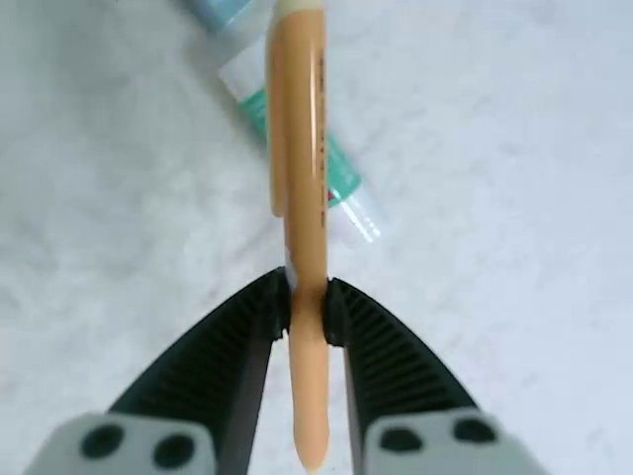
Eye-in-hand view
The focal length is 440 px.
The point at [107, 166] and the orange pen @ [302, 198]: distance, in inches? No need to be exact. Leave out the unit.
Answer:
3
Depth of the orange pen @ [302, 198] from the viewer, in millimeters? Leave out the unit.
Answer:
122
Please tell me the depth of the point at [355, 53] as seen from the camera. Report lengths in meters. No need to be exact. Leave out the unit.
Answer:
0.19
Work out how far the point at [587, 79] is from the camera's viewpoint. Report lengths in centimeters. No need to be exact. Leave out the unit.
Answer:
23
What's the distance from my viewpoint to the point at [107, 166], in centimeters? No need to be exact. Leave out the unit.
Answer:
16
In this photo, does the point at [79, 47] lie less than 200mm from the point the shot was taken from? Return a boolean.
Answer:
True
